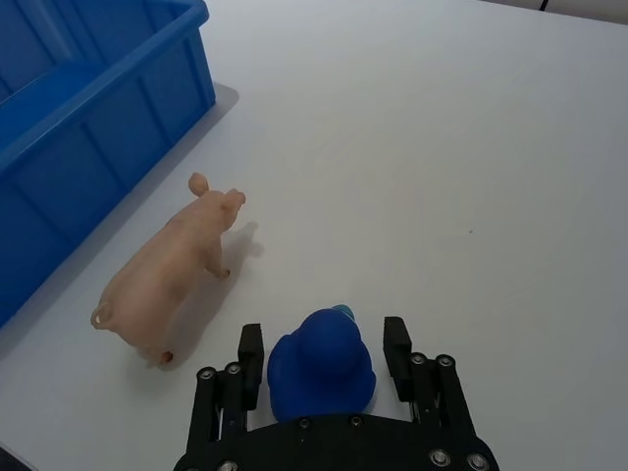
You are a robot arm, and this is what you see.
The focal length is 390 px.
Measured in 3D, the distance from the box at (107,74) to the table at (442,147) is 213 mm.
The blue doll at (323,371) is at a depth of 154 mm.
From the lens, the table at (442,147) is about 270 mm away.
In this photo, of point (476,138) and the box at (107,74), the one closer to the camera is the box at (107,74).
The real-world distance between point (538,167) and the blue doll at (323,371) is approximately 204 mm.
Straight-line distance, point (254,62) to the pig doll at (161,279): 247 mm.
The depth of the pig doll at (161,279) is 164 mm.
The vector from point (106,208) to point (149,442) has a length of 142 mm.
